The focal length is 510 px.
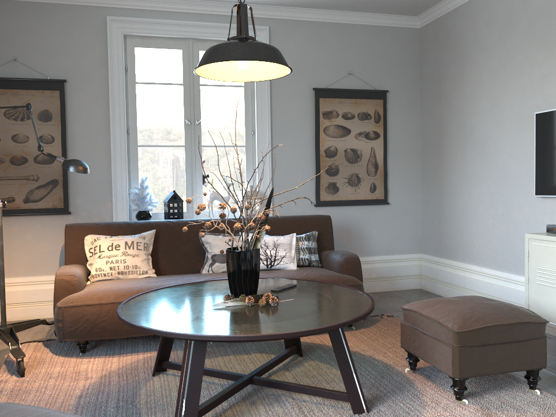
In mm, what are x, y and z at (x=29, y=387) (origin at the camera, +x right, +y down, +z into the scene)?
(-1333, 959, 2738)

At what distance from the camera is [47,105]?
4.25 metres

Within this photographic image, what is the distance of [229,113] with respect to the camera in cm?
476

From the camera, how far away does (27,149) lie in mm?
4225

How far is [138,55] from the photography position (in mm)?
4519

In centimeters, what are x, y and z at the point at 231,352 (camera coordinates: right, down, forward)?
(-30, 93, 330)

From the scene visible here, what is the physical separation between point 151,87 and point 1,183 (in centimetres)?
149

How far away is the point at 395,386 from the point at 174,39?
3481 millimetres

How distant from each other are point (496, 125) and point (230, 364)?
283 cm

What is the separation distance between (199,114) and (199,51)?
1.88 ft

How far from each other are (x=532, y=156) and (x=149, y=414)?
315cm

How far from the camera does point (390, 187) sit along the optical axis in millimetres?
5183

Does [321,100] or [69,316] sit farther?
[321,100]

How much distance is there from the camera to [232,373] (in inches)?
107

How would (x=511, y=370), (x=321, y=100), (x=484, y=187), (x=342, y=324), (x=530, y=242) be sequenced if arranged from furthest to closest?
1. (x=321, y=100)
2. (x=484, y=187)
3. (x=530, y=242)
4. (x=511, y=370)
5. (x=342, y=324)

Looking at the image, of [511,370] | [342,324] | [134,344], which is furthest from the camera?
[134,344]

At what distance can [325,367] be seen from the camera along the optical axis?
118 inches

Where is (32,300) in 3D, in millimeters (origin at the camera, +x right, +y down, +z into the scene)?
(-2059, 768, 4278)

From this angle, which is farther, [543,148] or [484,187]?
[484,187]

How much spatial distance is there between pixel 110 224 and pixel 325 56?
2578mm

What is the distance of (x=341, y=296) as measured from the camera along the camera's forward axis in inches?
107

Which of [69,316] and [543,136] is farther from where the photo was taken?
[543,136]

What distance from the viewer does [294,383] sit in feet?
8.42
